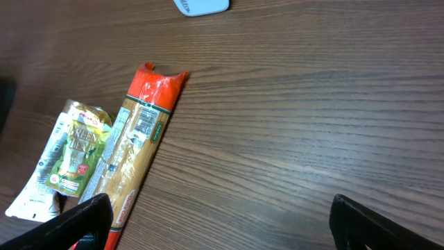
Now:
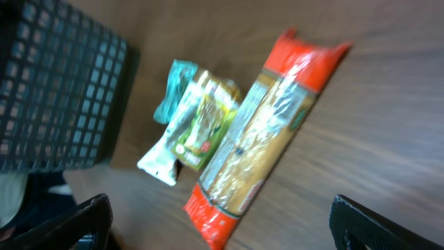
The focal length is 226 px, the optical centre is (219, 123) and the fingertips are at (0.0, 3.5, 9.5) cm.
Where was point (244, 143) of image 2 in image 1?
[116, 159]
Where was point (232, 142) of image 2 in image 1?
[106, 159]
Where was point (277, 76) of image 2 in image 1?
[137, 99]
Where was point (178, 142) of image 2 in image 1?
[52, 171]
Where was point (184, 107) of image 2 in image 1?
[57, 135]
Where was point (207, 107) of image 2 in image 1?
[77, 132]
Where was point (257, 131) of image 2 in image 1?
[125, 147]
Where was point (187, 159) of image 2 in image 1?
[64, 187]
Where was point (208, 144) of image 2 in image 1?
[84, 166]
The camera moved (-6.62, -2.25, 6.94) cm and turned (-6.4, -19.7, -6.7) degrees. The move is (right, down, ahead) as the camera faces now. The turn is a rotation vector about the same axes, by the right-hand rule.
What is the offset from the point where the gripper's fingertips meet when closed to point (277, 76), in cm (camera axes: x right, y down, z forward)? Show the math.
Match in image 1: (137, 99)
Lens distortion: small
Without the rotation = (137, 99) rotated by (6.4, 19.7, 6.7) degrees = (222, 70)
Shift in x = 222 - 277 = -55 px
Pixels from centre = 222 - 219 = 3 px
Depth = (focal length * move right - pixels from centre * move ahead) / shift = (226 * (-6.62) - 3 * 6.94) / (-55) = (-1496.12 - 20.82) / (-55) = -1516.94 / (-55) = 27.6 cm
Right of the camera ~ 7.0 cm
Down from the camera ~ -5.9 cm
Offset = (right, down, depth) - fingertips = (7.0, -5.9, 27.6) - (0.0, 3.5, 9.5) = (7.0, -9.4, 18.1) cm
If I closed now, would that point be between the fingertips? no
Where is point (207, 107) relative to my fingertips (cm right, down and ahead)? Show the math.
Match in image 1: (77, 132)
Lens distortion: small
Without the rotation = (77, 132) rotated by (6.4, 19.7, 6.7) degrees = (170, 97)
Shift in x = 170 - 207 = -37 px
Pixels from centre = 170 - 219 = -49 px
Depth = (focal length * move right - pixels from centre * move ahead) / shift = (226 * (-6.62) - (-49) * 6.94) / (-37) = (-1496.12 - (-340.06)) / (-37) = -1156.06 / (-37) = 31.2 cm
Right of the camera = (x - centre x) * depth / focal length = (207 - 219) * 31.2 / 226 = -1.7 cm
Down from the camera = (y - centre y) * depth / focal length = (107 - 123) * 31.2 / 226 = -2.2 cm
Offset = (right, down, depth) - fingertips = (-1.7, -2.2, 31.2) - (0.0, 3.5, 9.5) = (-1.7, -5.7, 21.7) cm
If I closed now, would that point be between the fingertips? no
